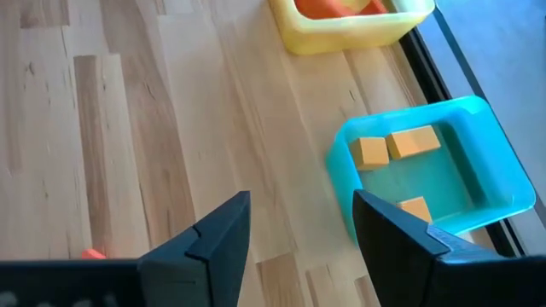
Question: How far away from the viewer does point (389, 223) sit?
Answer: ~77 millimeters.

Question: How far away from the viewer does point (185, 82) sit?
Answer: ~306 millimeters.

Question: How far away from the viewer does point (167, 228) sit?
Answer: ~255 millimeters.

Question: How far away from the viewer does point (395, 49) sit?
Answer: ~393 millimeters.

